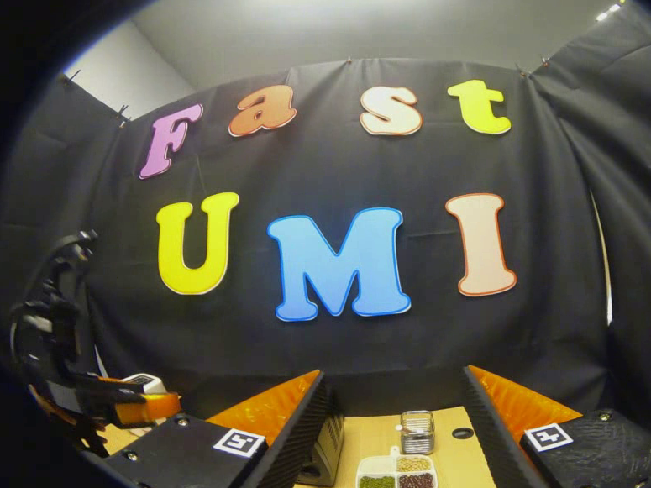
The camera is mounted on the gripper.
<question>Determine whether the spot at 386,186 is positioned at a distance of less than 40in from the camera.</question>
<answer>yes</answer>
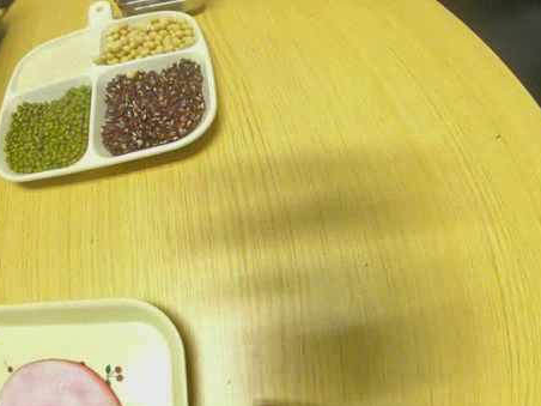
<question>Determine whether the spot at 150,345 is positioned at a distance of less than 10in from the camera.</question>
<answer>yes</answer>
